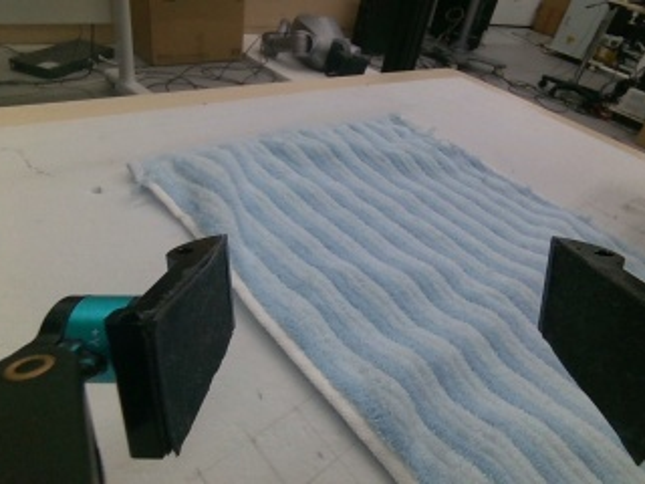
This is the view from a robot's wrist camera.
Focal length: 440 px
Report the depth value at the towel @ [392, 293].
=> 22.7 centimetres
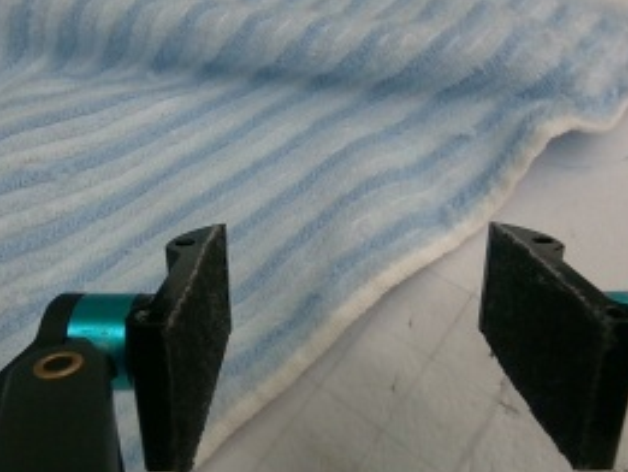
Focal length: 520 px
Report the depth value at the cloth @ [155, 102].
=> 20.8 centimetres
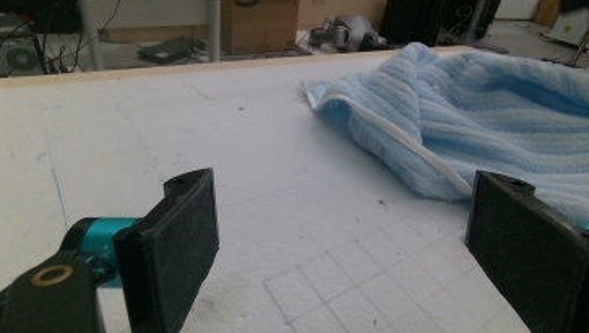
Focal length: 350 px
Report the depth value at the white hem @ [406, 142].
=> 24.8 centimetres
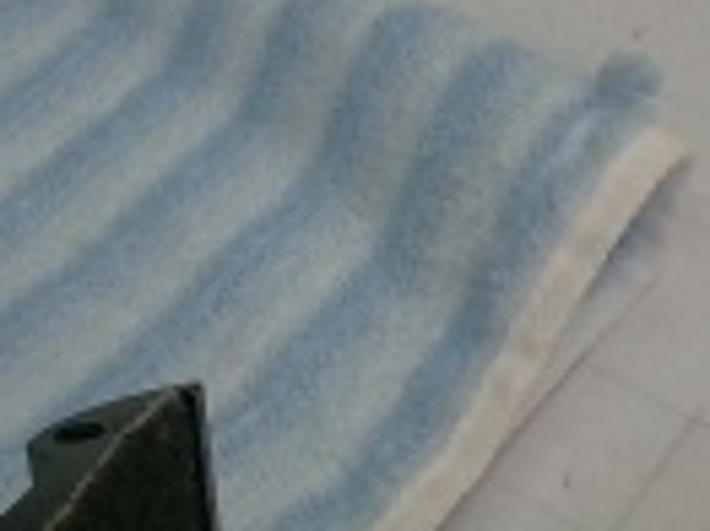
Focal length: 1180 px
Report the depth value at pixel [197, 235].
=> 19.6 centimetres
